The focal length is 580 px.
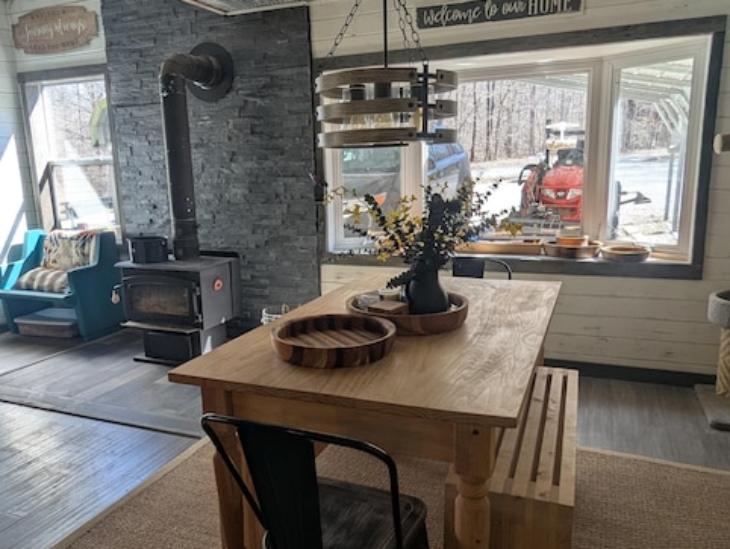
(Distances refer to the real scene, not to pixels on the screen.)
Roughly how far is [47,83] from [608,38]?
4.57 meters

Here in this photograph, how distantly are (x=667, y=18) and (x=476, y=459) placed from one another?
119 inches

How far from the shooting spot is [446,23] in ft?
12.3

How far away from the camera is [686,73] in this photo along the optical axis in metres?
3.52

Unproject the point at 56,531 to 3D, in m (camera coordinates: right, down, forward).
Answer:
(-1.20, 1.00, 2.21)

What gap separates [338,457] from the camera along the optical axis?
9.06 ft

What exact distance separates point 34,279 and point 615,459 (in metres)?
4.49

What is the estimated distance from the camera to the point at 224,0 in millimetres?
3958

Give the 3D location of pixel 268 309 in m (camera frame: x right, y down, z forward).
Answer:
(-0.74, 0.27, 4.43)

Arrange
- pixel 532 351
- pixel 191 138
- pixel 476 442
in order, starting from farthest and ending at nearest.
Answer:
1. pixel 191 138
2. pixel 532 351
3. pixel 476 442

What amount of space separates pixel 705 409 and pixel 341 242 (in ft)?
8.40

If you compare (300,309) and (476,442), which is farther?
(300,309)

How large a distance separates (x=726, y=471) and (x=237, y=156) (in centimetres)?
360

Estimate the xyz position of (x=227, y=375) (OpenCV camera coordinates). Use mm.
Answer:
(-388, 287, 1628)

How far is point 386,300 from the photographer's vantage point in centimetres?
219

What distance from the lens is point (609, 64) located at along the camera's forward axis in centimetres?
374

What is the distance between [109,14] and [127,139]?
97cm

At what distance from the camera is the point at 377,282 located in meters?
2.92

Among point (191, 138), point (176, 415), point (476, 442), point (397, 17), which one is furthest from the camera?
point (191, 138)

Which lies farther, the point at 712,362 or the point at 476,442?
the point at 712,362

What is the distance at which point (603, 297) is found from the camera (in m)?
3.70

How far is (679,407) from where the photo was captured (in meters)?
3.27

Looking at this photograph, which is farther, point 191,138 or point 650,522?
point 191,138
